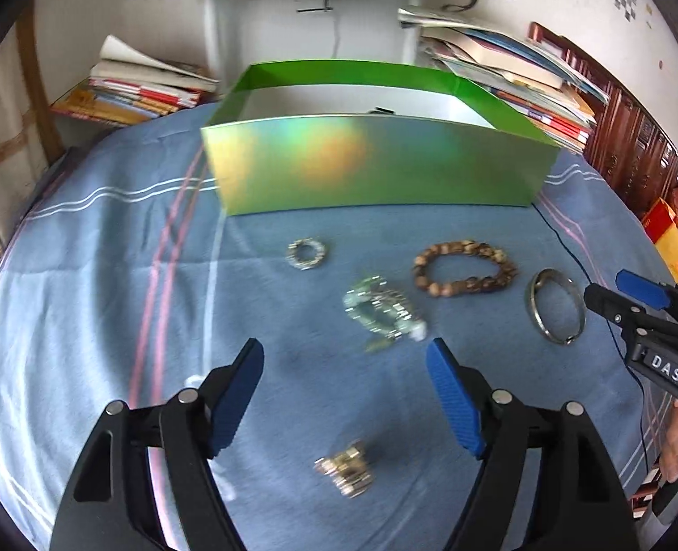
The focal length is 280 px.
How far into the scene is point 298,121, counting from the camera? No need to be exact. Tell me briefly.
Answer:
14 cm, roughly.
For this image, is the open green box at pixel 375,165 less than 8.1 cm away from the camera?
Answer:
No
What's the camera's distance to point 371,395? No need to be exact. Tell me briefly.
Answer:
Depth: 12 cm.
Check the photo: how much farther is point 532,113 than point 248,394? No need to be exact. Tell me briefly.
Answer:
21 cm more distance.
